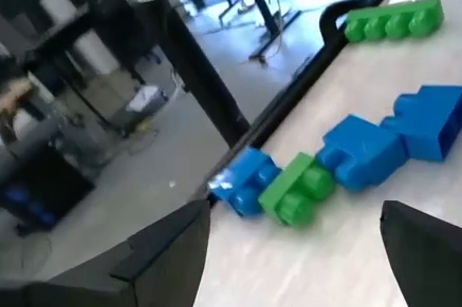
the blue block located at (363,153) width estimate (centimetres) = 6.8
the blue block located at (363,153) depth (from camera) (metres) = 0.292
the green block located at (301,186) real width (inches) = 1.7
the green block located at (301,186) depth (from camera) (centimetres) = 31.0
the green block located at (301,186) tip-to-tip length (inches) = 2.4
